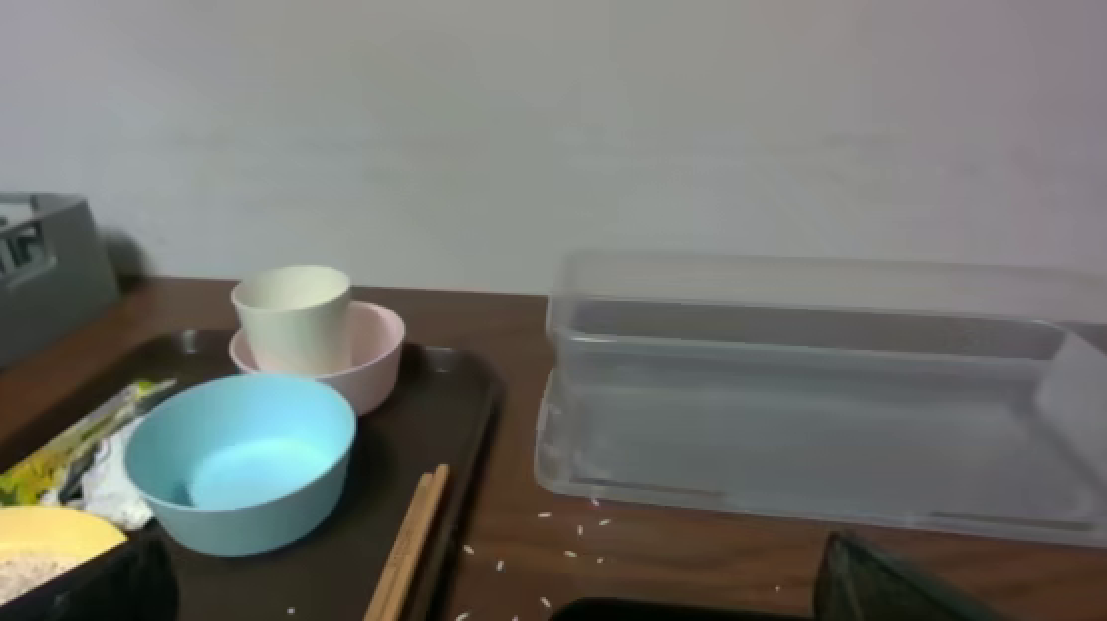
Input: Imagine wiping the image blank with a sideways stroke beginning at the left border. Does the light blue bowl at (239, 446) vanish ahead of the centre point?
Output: yes
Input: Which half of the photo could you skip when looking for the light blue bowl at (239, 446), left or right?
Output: right
